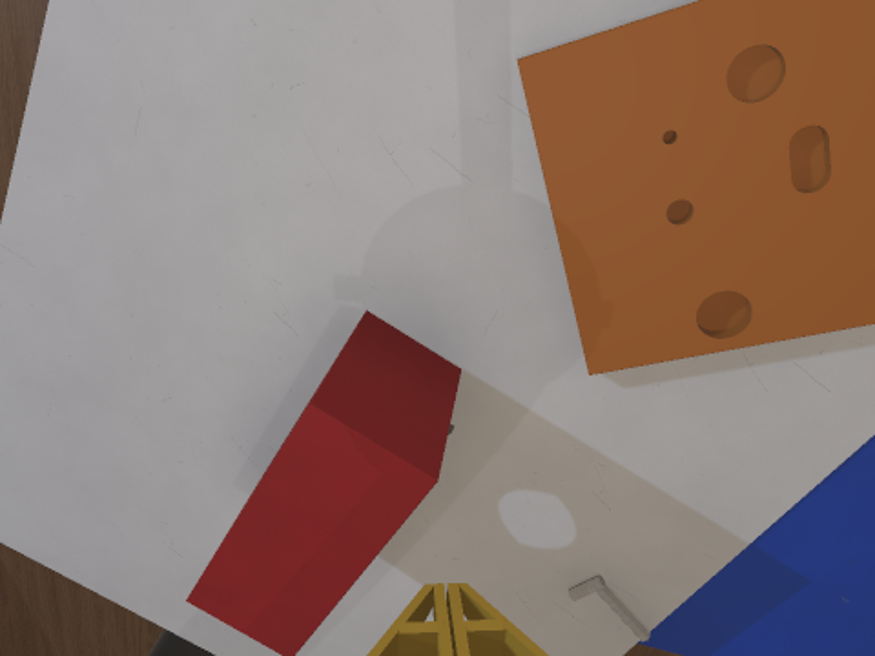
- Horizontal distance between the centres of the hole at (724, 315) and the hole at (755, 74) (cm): 8.2 centimeters
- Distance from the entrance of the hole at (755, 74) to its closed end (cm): 0.4 centimeters
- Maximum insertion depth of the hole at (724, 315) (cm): 0.7 centimeters
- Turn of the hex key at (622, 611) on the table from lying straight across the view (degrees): 49 degrees
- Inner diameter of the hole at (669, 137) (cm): 0.5 centimeters
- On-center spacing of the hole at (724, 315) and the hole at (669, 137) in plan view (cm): 6.9 centimeters
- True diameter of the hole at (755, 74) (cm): 1.7 centimeters
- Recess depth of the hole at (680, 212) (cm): 0.6 centimeters
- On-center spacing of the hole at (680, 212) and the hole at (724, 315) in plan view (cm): 4.3 centimeters
